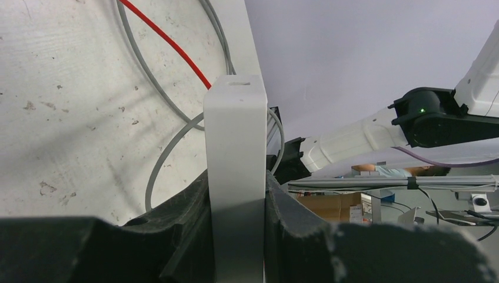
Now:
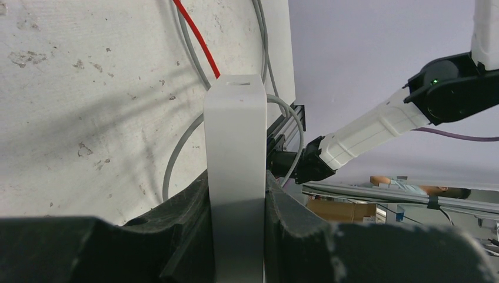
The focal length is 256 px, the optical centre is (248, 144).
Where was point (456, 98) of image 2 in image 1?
moved
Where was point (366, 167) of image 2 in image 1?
[347, 158]
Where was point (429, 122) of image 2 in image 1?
moved
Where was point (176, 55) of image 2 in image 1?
[134, 80]
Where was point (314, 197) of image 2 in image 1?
[303, 194]
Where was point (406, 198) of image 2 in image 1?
[387, 182]
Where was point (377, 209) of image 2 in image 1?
[362, 197]
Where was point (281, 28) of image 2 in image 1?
[243, 36]
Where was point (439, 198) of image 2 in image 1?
[417, 179]
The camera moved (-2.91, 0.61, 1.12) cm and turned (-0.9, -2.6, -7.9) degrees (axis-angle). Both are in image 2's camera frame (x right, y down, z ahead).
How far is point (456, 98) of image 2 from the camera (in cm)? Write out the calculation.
Same point in image 1: it moved, so can't triangulate
Depth by eye ≈ 33.7 cm
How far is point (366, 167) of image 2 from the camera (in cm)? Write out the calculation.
Same point in image 1: (347, 158)
Lens distortion: small
Without the rotation = (347, 158) rotated by (0.9, 2.6, 7.9) degrees = (358, 169)
Shift in x = 358 − 366 = -8 px, too small to triangulate
Depth by eye ≈ 91.8 cm
